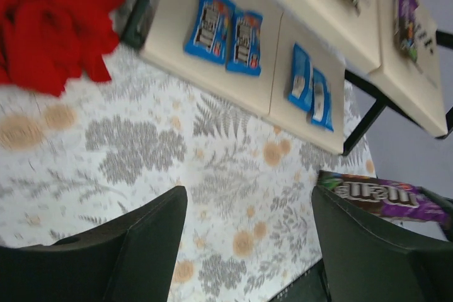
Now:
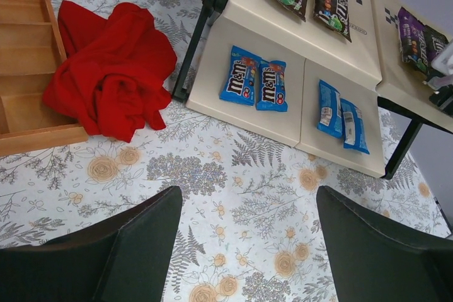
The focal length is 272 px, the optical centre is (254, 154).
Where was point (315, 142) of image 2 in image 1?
[284, 114]
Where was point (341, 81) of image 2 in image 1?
[314, 46]
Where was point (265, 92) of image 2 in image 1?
[238, 51]
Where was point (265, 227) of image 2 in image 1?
[225, 206]
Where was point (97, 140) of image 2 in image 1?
[8, 91]
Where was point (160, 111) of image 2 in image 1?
[105, 58]
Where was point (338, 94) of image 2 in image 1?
[311, 63]
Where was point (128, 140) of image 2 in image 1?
[57, 95]
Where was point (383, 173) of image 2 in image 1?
[341, 150]
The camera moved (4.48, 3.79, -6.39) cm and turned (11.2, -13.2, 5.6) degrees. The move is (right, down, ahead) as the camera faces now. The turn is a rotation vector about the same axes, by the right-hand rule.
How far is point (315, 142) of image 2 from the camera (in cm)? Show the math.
Match in image 1: (284, 114)
Lens distortion: small
Corrected for the turn = (284, 114) rotated by (-11.2, 13.2, -5.6) degrees = (348, 161)
Shift in x = 348 - 315 = 33 px
Pixels from centre = 348 - 254 = 94 px
Depth = (focal length · move right - pixels from centre · move ahead) / shift = (272 · 4.48 - 94 · (-6.39)) / 33 = (1218.56 - (-600.66)) / 33 = 1819.22 / 33 = 55.1 cm
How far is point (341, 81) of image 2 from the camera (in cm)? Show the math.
Match in image 1: (314, 46)
Lens distortion: small
Corrected for the turn = (314, 46) rotated by (-11.2, 13.2, -5.6) degrees = (370, 90)
Shift in x = 370 - 341 = 29 px
Pixels from centre = 370 - 254 = 116 px
Depth = (focal length · move right - pixels from centre · move ahead) / shift = (272 · 4.48 - 116 · (-6.39)) / 29 = (1218.56 - (-741.24)) / 29 = 1959.8 / 29 = 67.6 cm
